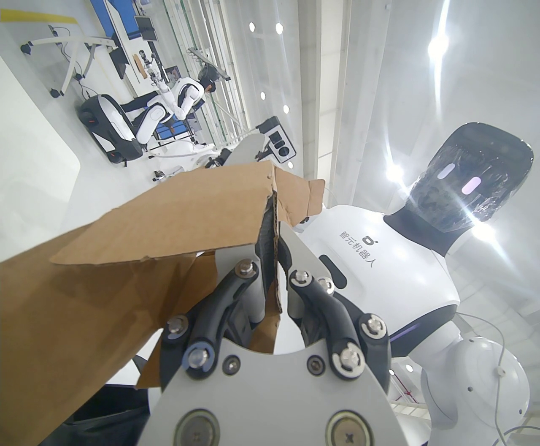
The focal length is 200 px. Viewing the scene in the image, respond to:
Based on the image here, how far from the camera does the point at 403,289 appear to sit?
0.288 metres

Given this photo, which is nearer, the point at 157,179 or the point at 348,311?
the point at 348,311

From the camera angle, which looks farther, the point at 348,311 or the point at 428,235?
the point at 428,235

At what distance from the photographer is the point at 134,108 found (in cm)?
255.1

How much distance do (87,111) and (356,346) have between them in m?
3.112

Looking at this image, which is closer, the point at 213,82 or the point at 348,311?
the point at 348,311

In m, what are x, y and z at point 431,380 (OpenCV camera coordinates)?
(0.245, 0.247, 0.291)

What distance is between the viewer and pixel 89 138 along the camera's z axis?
6.950ft

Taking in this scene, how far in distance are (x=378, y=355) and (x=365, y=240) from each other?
302 mm

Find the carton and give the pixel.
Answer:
[126, 261]

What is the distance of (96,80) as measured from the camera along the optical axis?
267.3 cm

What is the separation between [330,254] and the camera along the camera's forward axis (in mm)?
354

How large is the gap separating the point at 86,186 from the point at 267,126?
2.268 m

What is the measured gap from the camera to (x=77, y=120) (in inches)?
78.75

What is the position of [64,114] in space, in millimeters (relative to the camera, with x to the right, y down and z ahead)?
(-2060, -1064, 1801)

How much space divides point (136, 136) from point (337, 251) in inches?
119.67

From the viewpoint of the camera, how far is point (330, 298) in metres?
0.080

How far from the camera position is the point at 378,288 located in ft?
0.970
